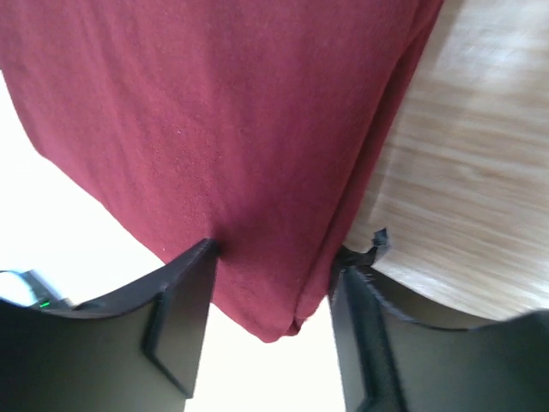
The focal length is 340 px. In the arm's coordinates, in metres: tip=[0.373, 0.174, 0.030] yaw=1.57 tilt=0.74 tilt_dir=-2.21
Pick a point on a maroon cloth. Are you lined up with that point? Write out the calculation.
Maroon cloth: at (229, 120)
Going straight down, the gripper lands at: (269, 246)
Offset right in the picture ~ -0.011 m
Offset up in the picture ~ 0.056 m
Picture right, in the arm's axes = (cos(yaw), sin(yaw)) = (cos(1.57), sin(1.57)) = (0.001, 1.000)
Picture up, in the arm's axes = (-sin(yaw), cos(yaw)) = (-1.000, 0.001)
Move = offset right * picture right + offset up * picture up = -0.011 * (0.001, 1.000) + 0.056 * (-1.000, 0.001) = (-0.056, -0.011) m
Goal = tip + move = (0.373, 0.174) + (-0.056, -0.011) = (0.317, 0.163) m
Distance to move = sqrt((-0.056)**2 + (-0.011)**2) = 0.057 m
Lined up (within 0.02 m)? 0.057 >= 0.02, so no
